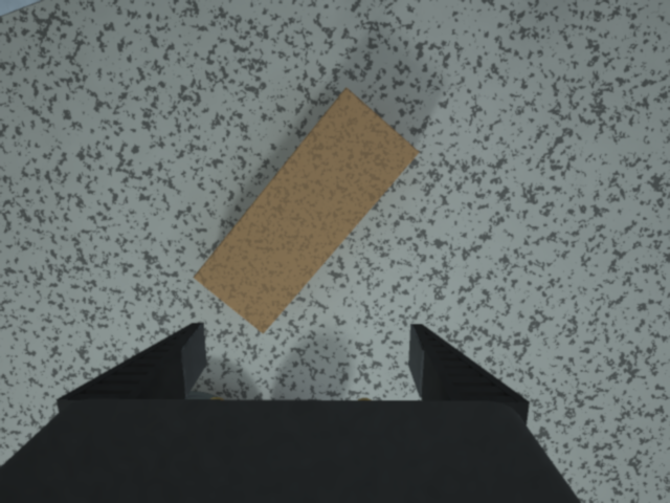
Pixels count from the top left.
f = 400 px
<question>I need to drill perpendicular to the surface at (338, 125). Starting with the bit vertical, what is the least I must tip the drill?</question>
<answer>approx. 0°</answer>
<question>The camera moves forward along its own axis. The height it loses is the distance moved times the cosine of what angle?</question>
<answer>approx. 9°</answer>
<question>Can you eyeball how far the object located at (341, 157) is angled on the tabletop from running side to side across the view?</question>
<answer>approx. 50°</answer>
